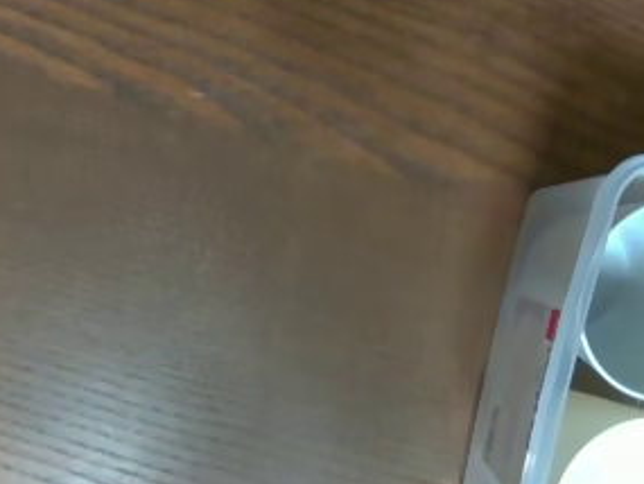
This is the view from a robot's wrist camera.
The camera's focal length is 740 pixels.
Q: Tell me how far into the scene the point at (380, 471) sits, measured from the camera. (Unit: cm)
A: 35.0
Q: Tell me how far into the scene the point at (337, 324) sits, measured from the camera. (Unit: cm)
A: 34.3
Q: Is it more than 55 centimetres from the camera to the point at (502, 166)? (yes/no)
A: No.
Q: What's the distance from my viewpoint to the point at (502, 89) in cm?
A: 34.6
